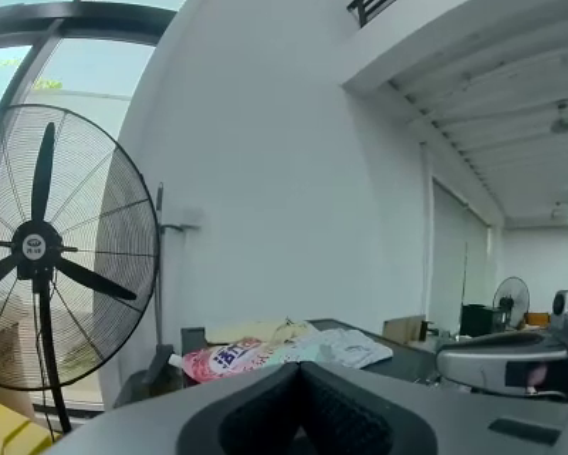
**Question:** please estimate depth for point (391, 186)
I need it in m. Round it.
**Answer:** That's 1.58 m.

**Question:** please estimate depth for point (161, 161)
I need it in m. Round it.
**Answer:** That's 0.83 m.

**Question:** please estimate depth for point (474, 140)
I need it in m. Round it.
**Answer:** That's 1.92 m.

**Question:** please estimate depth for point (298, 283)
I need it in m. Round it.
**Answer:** That's 1.07 m.

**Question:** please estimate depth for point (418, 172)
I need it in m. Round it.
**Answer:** That's 1.85 m.

